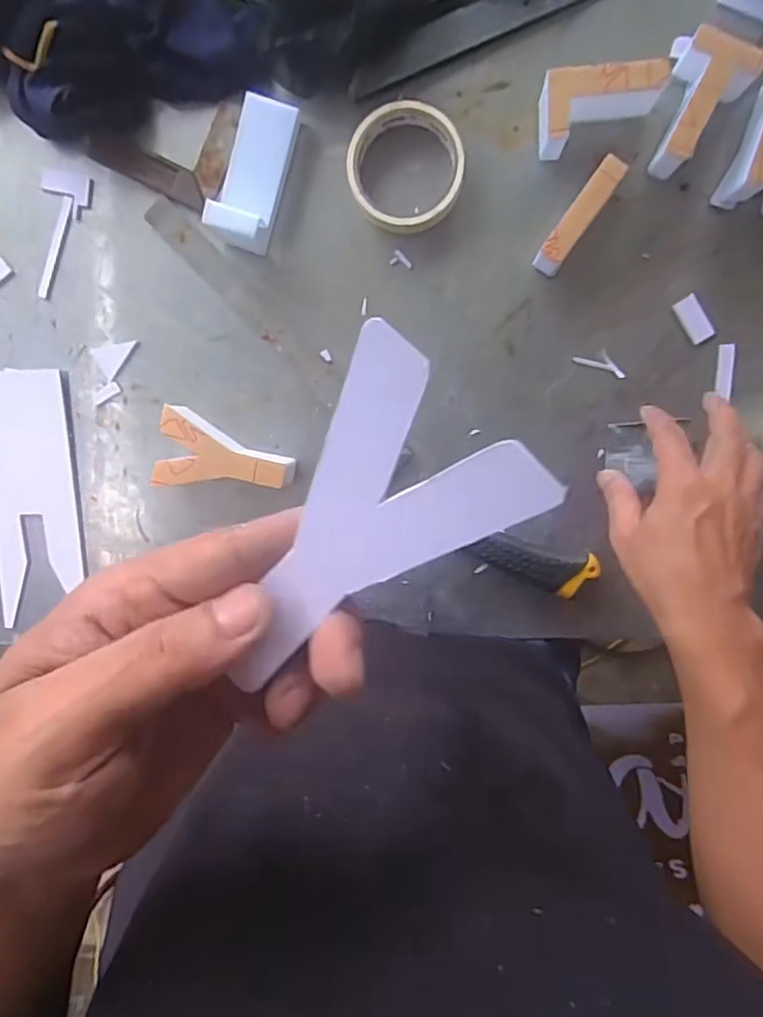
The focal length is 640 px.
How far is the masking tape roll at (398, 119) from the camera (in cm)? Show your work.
Edge pixels: (405, 100), (405, 234)
Physical size ≈ 10.7 cm
Size in the image = 234 - 100 = 134 px
Depth = focal length × physical size / size in the image = 640 × 10.7 / 134 = 51.1 cm
